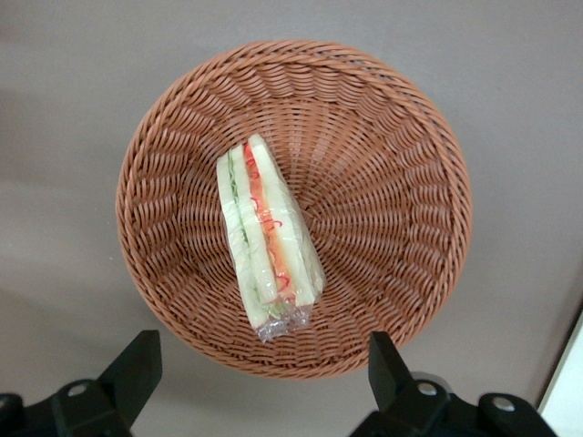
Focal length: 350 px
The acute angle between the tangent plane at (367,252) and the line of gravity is 87 deg.
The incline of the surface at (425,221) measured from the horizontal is 64 deg.
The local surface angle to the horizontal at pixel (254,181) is 46 deg.
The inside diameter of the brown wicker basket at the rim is 27.4 cm.
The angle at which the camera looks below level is 74 deg.
